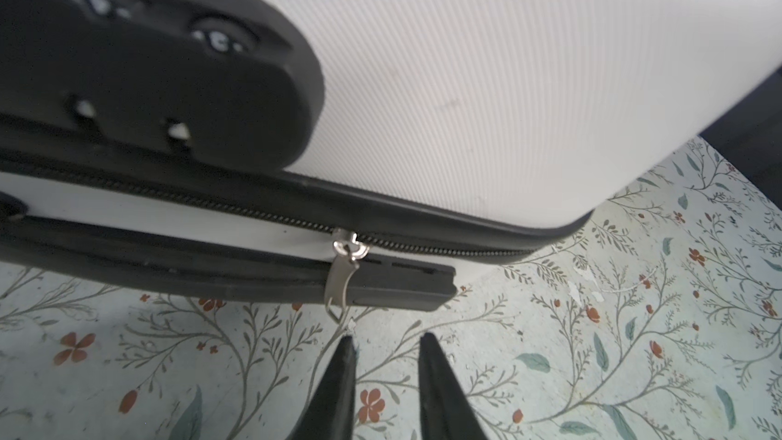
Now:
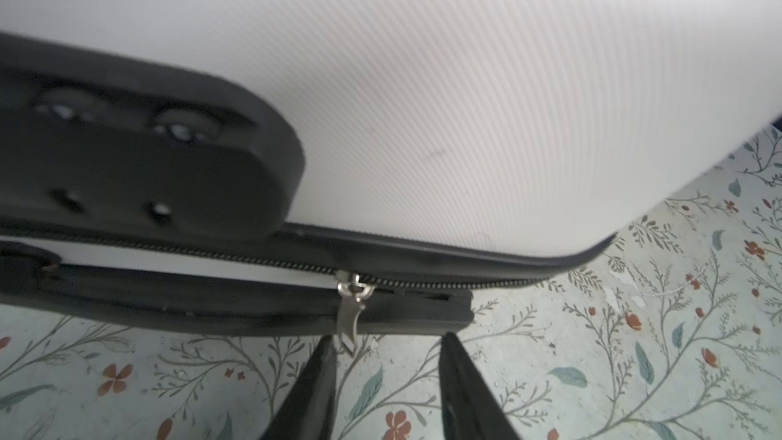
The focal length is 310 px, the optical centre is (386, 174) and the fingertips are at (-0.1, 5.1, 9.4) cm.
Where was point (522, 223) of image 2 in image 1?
[514, 186]
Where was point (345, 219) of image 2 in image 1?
[350, 172]
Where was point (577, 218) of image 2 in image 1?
[562, 185]
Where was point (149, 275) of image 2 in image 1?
[129, 233]
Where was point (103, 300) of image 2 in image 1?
[78, 251]
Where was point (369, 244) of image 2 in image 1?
[369, 201]
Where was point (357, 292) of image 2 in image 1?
[353, 251]
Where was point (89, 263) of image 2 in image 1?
[59, 216]
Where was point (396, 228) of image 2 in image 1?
[397, 186]
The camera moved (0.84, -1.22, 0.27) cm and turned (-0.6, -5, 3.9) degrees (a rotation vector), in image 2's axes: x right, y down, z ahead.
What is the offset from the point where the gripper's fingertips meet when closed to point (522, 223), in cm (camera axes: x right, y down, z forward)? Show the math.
Same point in image 1: (514, 186)
Lens distortion: small
With the camera's turn undone = (514, 186) rotated by (0.6, 5, -3.9) degrees = (547, 173)
Shift in y = 173 - 223 = -50 px
Pixels from centre = 173 - 174 = -1 px
Depth = (focal length · move down - pixels from centre · move ahead) / shift = (310 · (-1.22) - (-1) · 0.27) / (-50) = (-378.2 - (-0.27)) / (-50) = -377.93 / (-50) = 7.6 cm
Right of the camera = (x - centre x) · depth / focal length = (522 - 386) · 7.6 / 310 = 3.3 cm
Down from the camera = (y - centre y) · depth / focal length = (223 - 174) · 7.6 / 310 = 1.2 cm
From the fingertips = (right, down, depth) - fingertips = (3.3, 1.2, 7.6) - (-0.1, 5.1, 9.4) = (3.4, -3.9, -1.8) cm
Would closing now pinch that exact spot? no
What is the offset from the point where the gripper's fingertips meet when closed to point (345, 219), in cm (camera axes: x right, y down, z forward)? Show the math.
Same point in image 1: (350, 172)
Lens distortion: small
With the camera's turn undone = (350, 172) rotated by (0.6, 5, -3.9) degrees = (377, 170)
Shift in y = 170 - 219 = -49 px
Pixels from centre = 170 - 174 = -4 px
Depth = (focal length · move down - pixels from centre · move ahead) / shift = (310 · (-1.22) - (-4) · 0.27) / (-49) = (-378.2 - (-1.08)) / (-49) = -377.12 / (-49) = 7.7 cm
Right of the camera = (x - centre x) · depth / focal length = (345 - 386) · 7.7 / 310 = -1.0 cm
Down from the camera = (y - centre y) · depth / focal length = (219 - 174) · 7.7 / 310 = 1.1 cm
From the fingertips = (right, down, depth) - fingertips = (-1.0, 1.1, 7.7) - (-0.1, 5.1, 9.4) = (-0.9, -4.0, -1.7) cm
Would closing now pinch that exact spot? no
